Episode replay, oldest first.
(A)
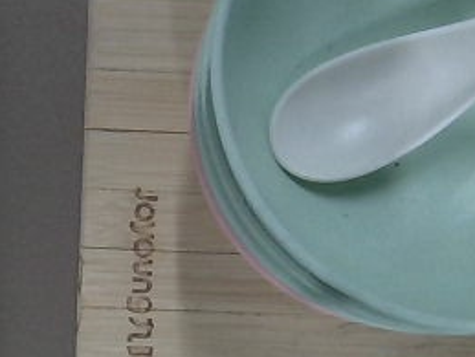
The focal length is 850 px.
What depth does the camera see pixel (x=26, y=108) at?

I'd estimate 32.7 cm.

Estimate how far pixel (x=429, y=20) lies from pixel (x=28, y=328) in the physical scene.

Around 18.1 cm, point to point.

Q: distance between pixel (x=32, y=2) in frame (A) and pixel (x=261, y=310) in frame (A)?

roughly 14.8 cm

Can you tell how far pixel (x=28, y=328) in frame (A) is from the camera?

32.1 cm from the camera.

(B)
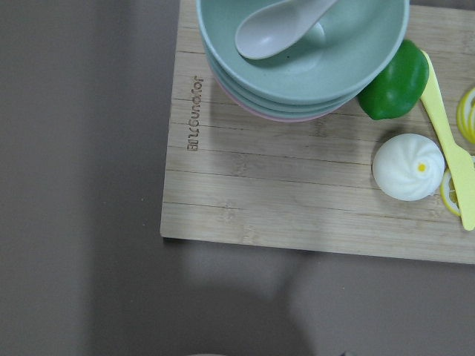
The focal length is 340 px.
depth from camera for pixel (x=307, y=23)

Roughly 24.8 cm from the viewpoint.

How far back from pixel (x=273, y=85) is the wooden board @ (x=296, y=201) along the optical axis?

6.5 cm farther.

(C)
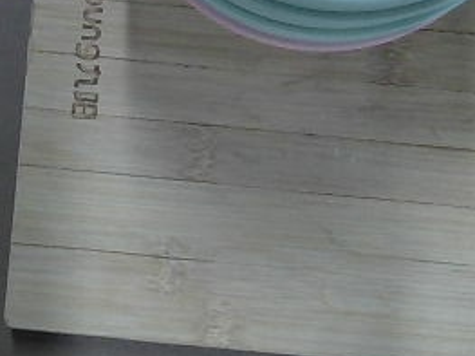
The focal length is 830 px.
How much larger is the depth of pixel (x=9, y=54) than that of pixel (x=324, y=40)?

Close to 8.0 cm.

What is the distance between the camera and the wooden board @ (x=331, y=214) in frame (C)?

Close to 32.7 cm.

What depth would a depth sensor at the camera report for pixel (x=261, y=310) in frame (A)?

It's about 32.2 cm away.

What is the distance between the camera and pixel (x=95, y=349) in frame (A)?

31.1 cm from the camera.

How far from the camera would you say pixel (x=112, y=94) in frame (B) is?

It's roughly 33.7 cm from the lens.

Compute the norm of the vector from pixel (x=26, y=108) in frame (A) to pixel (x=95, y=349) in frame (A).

Roughly 9.7 cm.

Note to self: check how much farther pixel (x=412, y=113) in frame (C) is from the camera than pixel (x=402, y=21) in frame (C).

by 8.5 cm

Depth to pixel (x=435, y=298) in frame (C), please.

33.0 cm from the camera.

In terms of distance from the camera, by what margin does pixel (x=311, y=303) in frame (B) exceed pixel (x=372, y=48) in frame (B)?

Around 9.7 cm, I think.

